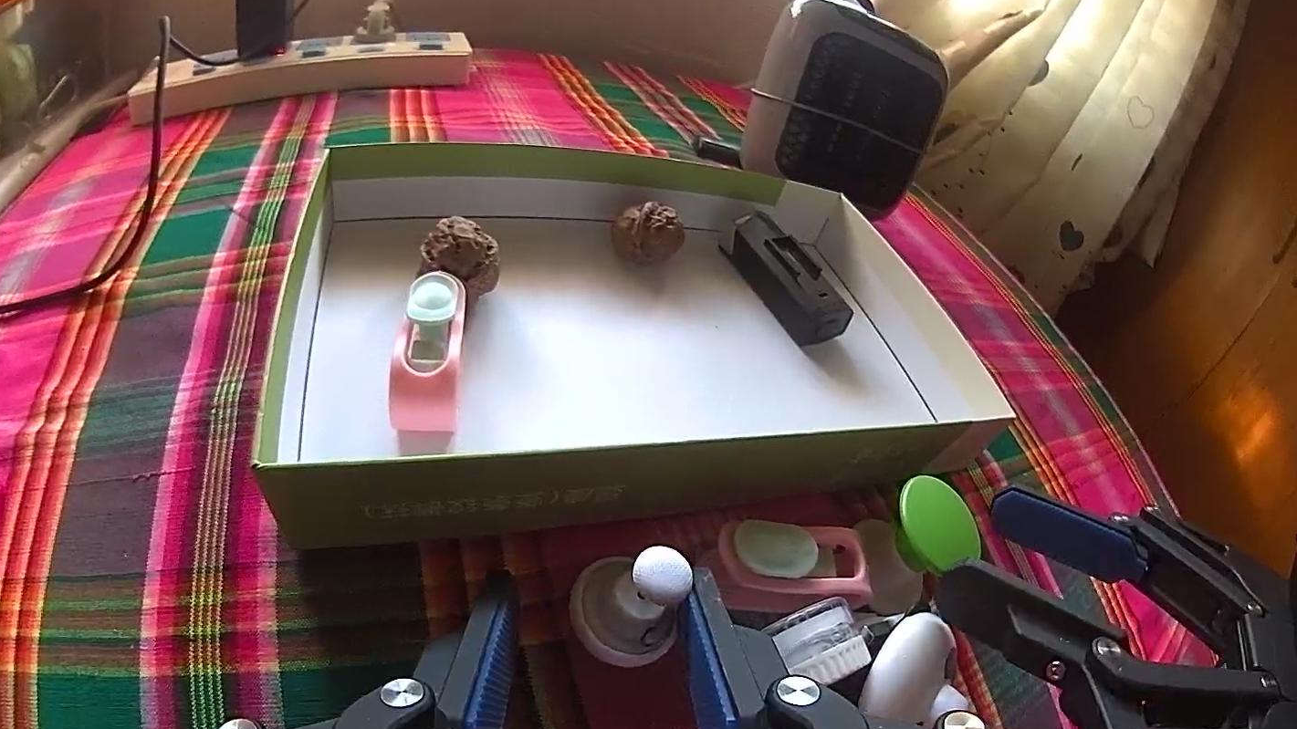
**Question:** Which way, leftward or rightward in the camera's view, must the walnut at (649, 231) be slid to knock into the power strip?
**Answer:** leftward

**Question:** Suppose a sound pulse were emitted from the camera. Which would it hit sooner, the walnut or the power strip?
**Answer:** the walnut

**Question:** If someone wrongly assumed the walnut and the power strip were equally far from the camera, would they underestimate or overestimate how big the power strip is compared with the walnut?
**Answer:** underestimate

